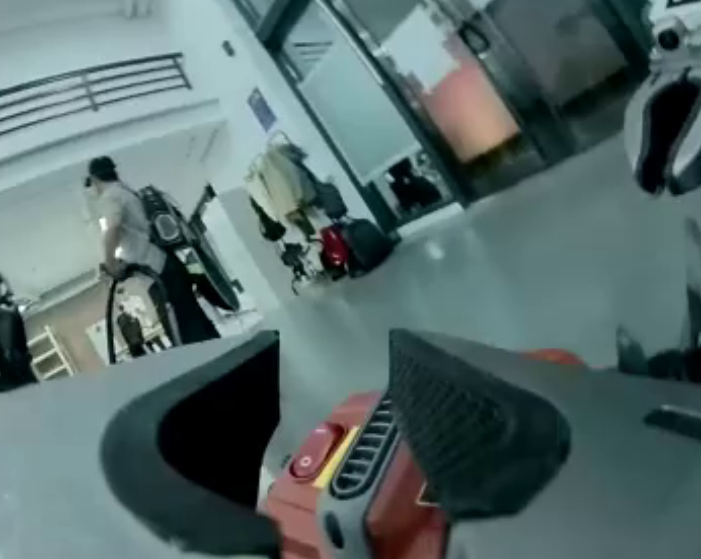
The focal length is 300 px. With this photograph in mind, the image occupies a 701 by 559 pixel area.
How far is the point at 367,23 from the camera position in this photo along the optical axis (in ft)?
6.356

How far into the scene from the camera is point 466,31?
5.272 ft

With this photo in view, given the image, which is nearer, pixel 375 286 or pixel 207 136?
pixel 375 286

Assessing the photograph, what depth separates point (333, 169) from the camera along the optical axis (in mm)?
2944

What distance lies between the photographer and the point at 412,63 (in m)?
1.990

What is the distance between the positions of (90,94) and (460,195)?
4.345 meters

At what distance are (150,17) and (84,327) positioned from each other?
6.878 m

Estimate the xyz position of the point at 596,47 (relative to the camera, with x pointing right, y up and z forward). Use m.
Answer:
(1.607, 1.302, 1.250)

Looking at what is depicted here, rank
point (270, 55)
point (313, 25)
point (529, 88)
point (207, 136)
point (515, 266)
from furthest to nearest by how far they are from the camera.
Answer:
point (207, 136), point (270, 55), point (313, 25), point (529, 88), point (515, 266)

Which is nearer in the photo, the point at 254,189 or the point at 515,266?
the point at 515,266

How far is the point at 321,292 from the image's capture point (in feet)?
10.034

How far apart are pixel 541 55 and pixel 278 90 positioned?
2.459 metres

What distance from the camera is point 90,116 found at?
7.458 feet

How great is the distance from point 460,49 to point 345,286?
212.5cm

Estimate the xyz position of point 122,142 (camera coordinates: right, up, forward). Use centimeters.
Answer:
(-250.3, 133.5, 257.6)

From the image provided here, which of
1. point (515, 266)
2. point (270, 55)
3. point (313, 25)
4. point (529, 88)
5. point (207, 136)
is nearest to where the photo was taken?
point (515, 266)

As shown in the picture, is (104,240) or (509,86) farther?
(509,86)

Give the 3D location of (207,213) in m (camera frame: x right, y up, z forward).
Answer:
(-2.096, 0.884, 4.136)

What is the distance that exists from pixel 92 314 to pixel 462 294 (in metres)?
8.216

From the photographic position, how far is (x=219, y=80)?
2998 millimetres

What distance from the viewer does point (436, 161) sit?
2.375 m

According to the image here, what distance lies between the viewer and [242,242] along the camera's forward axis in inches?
148.68

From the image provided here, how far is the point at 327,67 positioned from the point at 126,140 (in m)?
2.361
